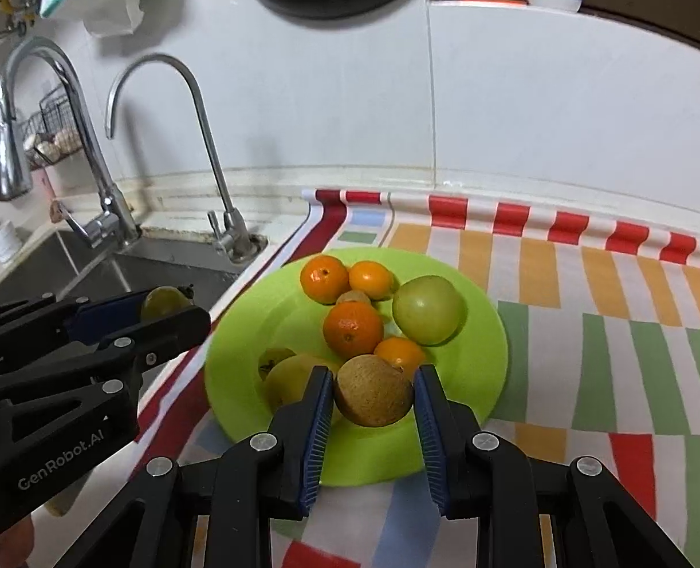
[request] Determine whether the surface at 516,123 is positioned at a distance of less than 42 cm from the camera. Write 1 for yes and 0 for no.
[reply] 1
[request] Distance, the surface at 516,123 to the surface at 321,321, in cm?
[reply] 27.0 cm
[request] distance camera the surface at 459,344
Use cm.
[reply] 24.2 cm
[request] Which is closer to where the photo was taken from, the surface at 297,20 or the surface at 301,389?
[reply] The surface at 301,389
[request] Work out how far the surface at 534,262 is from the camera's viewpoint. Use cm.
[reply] 31.5 cm
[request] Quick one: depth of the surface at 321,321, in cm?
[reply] 28.7 cm
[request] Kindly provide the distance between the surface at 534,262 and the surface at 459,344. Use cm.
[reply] 14.2 cm
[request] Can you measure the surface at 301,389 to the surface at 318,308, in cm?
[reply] 11.7 cm
